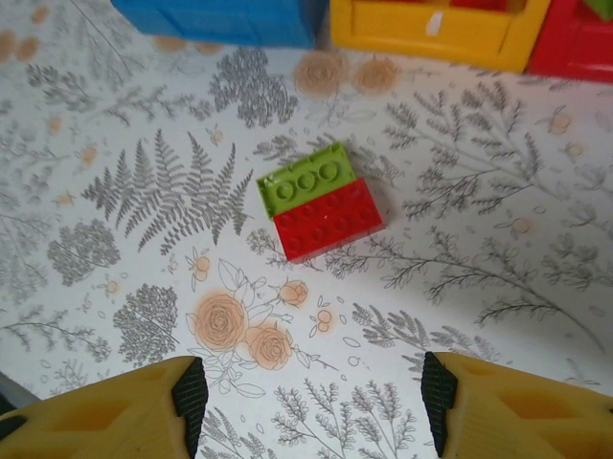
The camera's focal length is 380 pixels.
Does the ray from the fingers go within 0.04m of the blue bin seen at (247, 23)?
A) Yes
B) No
B
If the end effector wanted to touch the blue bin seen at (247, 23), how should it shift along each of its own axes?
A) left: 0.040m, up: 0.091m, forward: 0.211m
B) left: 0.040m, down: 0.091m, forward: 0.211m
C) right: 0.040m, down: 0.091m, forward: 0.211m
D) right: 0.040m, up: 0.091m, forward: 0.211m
A
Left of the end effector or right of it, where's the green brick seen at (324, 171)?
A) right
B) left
A
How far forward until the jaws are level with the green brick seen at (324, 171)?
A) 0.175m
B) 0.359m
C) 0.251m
A
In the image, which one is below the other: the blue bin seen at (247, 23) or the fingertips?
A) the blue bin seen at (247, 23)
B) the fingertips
B
